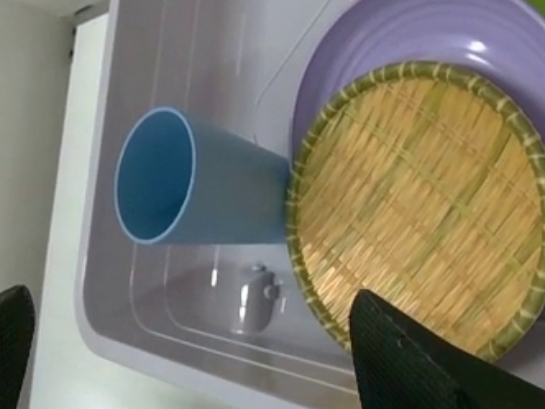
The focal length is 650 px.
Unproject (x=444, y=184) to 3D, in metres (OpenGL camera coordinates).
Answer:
(0.093, 0.011, -0.361)

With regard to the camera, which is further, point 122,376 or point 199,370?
point 122,376

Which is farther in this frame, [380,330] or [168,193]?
[168,193]

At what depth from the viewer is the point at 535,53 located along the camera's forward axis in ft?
1.014

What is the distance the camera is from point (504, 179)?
33.0cm

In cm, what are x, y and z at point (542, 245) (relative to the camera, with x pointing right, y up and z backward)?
(12.4, -1.9, -30.9)

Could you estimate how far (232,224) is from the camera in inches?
15.97

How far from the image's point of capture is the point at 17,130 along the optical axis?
2.679 feet

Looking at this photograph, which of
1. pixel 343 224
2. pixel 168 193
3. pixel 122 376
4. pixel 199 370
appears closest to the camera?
pixel 199 370

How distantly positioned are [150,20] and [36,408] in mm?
490

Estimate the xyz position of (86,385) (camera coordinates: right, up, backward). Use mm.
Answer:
(-201, -194, -674)

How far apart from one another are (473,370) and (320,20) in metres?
0.432

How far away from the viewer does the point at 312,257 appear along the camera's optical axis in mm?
422

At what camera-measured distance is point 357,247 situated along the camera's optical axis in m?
0.403

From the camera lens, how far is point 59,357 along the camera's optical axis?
0.722m

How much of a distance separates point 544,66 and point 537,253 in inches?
3.42

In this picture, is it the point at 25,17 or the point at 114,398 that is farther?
the point at 25,17

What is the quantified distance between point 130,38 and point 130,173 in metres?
0.139

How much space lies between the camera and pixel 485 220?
34.1 centimetres

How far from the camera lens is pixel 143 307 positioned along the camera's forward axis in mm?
507

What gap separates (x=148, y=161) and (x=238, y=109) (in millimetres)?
133

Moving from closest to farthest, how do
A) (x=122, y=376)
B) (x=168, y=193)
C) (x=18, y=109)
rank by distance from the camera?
(x=168, y=193)
(x=122, y=376)
(x=18, y=109)

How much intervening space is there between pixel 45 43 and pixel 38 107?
87mm
